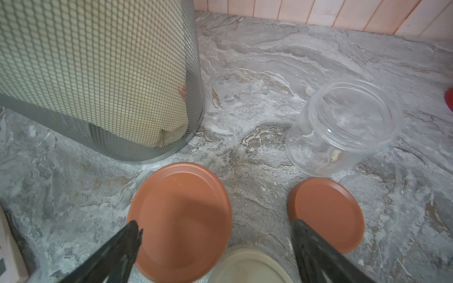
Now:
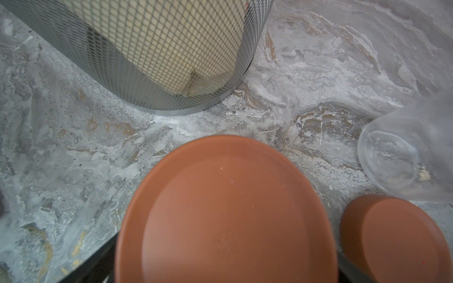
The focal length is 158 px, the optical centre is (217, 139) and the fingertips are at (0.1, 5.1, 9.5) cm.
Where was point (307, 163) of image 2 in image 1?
[255, 170]
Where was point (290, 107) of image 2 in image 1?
[236, 134]
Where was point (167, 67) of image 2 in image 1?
[143, 133]
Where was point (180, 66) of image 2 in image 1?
[151, 129]
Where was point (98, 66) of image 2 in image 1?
[100, 144]
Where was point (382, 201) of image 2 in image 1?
[306, 182]
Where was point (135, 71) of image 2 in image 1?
[123, 140]
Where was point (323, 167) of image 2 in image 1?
[266, 170]
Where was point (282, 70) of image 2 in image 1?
[227, 111]
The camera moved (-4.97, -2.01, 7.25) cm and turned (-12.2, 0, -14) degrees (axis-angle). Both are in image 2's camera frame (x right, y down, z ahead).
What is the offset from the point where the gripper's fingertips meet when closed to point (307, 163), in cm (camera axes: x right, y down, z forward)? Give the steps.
Same point in image 1: (255, 170)
Lens distortion: small
With the camera's turn undone = (255, 170) rotated by (12.2, 0, 14) degrees = (250, 144)
Disparity in x = 250 − 307 = -57 px
Pixels from centre = 250 − 217 = 33 px
Depth = (focal length × move right − pixels from centre × move ahead) ÷ disparity = (158 × (-4.97) − 33 × 7.25) ÷ (-57) = (-785.26 − 239.25) ÷ (-57) = -1024.51 ÷ (-57) = 18.0 cm
Right of the camera ≈ 10.3 cm
Down from the camera ≈ 2.5 cm
Offset = (right, down, depth) − fingertips = (10.3, 2.5, 18.0) − (0.1, 5.1, 9.5) = (10.2, -2.6, 8.5) cm
Between the fingers? no
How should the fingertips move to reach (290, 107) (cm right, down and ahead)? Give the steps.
Same point in image 1: (236, 134)
Lens distortion: small
With the camera's turn undone = (236, 134) rotated by (12.2, 0, 14) degrees = (241, 105)
Disparity in x = 241 − 290 = -49 px
Pixels from centre = 241 − 217 = 24 px
Depth = (focal length × move right − pixels from centre × move ahead) ÷ disparity = (158 × (-4.97) − 24 × 7.25) ÷ (-49) = (-785.26 − 174) ÷ (-49) = -959.26 ÷ (-49) = 19.6 cm
Right of the camera ≈ 9.1 cm
Down from the camera ≈ -3.7 cm
Offset = (right, down, depth) − fingertips = (9.1, -3.7, 19.6) − (0.1, 5.1, 9.5) = (9.0, -8.8, 10.1) cm
Between the fingers? no
